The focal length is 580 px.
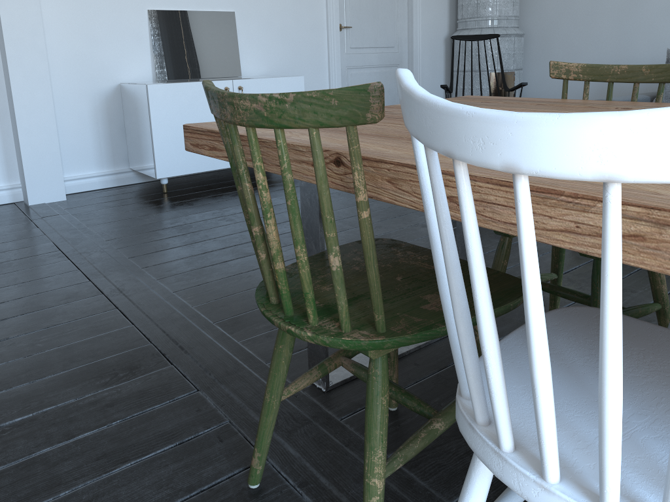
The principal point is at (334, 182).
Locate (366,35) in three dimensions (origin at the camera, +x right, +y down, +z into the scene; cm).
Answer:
(29, -139, 544)

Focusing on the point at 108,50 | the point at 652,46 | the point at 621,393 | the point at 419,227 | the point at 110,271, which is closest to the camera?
the point at 621,393

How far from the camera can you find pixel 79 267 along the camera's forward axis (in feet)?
8.25

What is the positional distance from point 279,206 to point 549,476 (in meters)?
2.92

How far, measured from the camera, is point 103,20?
156 inches

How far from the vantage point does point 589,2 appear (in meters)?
5.33

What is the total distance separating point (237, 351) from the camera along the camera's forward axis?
1.73 meters

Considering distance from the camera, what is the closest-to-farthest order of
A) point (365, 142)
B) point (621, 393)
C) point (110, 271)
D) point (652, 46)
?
point (621, 393)
point (365, 142)
point (110, 271)
point (652, 46)

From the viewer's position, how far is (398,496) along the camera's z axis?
1.14 metres

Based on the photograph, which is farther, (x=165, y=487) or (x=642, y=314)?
(x=642, y=314)

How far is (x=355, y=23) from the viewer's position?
210 inches

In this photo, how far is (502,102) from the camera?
165 cm

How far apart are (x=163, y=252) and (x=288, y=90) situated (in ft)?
6.43

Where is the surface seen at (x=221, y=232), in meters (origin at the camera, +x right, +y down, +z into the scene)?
(-0.58, 0.26, 2.96)

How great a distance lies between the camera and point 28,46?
353cm

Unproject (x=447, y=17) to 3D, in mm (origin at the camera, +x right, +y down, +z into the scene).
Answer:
(1175, -1720, 5997)

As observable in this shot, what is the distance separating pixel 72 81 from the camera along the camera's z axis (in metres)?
3.90

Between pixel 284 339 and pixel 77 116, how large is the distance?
11.1 feet

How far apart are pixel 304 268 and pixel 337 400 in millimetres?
734

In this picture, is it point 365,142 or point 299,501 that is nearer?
point 365,142

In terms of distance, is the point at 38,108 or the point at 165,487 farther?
the point at 38,108

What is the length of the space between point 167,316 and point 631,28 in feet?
15.8

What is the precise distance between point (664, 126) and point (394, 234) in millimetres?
2459
